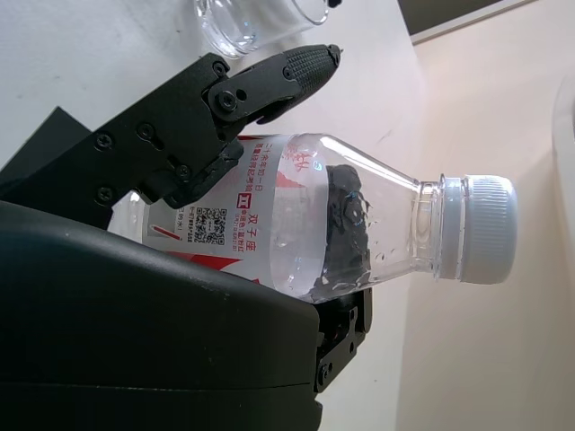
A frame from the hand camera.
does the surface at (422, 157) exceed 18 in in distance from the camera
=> yes
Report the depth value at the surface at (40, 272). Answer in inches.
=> It's about 1.9 in away.
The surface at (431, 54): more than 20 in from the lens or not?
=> yes
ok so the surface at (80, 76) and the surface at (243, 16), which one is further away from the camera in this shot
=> It's the surface at (243, 16).
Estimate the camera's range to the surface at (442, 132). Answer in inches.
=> The depth is 32.2 in.
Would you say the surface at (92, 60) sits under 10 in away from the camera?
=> yes
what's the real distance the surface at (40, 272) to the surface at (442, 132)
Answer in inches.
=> Roughly 34.8 in in a straight line.
